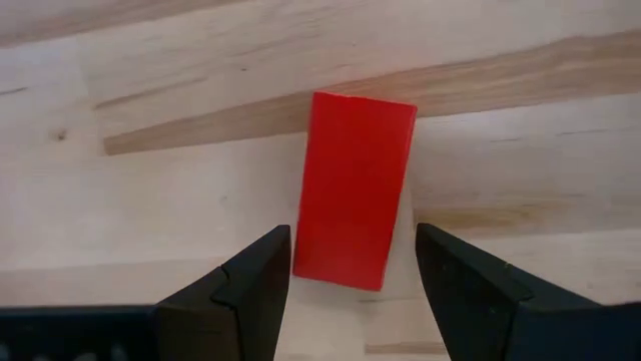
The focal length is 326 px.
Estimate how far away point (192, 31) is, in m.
0.11
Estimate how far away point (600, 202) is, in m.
0.11
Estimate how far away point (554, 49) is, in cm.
10.1
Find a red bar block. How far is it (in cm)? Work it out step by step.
Pixel: (352, 189)
Edge pixels: (338, 284), (365, 97)
Apparent span = √((365 - 338)² + (284 - 97)²) = 189 px
Actual span ≈ 6.0 cm
Depth = focal length · actual span / apparent span = 326 · 6.0 / 189 = 10.3 cm
